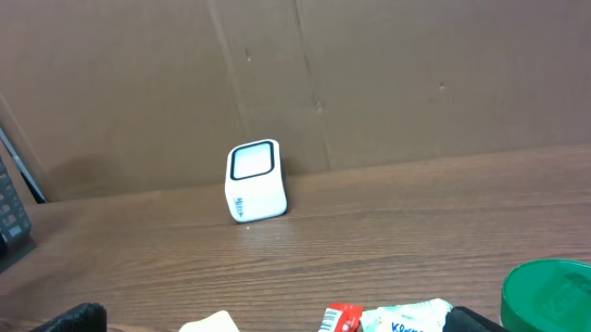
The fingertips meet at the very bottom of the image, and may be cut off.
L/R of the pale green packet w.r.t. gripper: Right
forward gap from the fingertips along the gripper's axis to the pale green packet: 13.2cm
